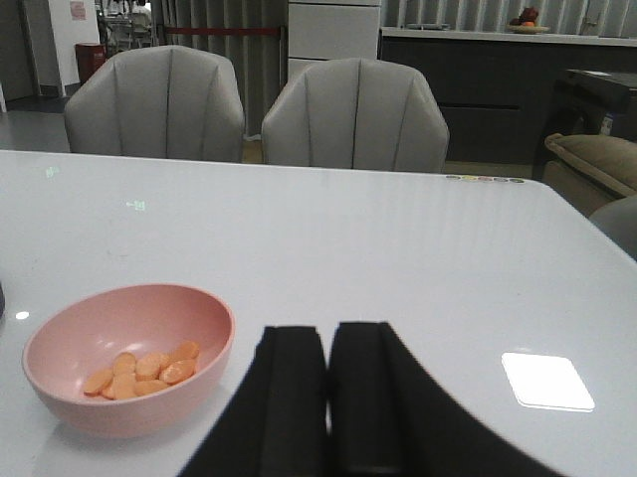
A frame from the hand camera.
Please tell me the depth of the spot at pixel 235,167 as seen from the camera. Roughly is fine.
Close to 90cm.
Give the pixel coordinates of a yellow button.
I don't see the yellow button anywhere in the frame.
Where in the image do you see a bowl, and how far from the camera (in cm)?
138,413, 29cm
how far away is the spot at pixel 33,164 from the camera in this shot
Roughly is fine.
I'd estimate 87cm.
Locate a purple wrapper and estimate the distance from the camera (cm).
I can't see the purple wrapper here.
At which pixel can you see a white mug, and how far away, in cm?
I can't find the white mug in this picture.
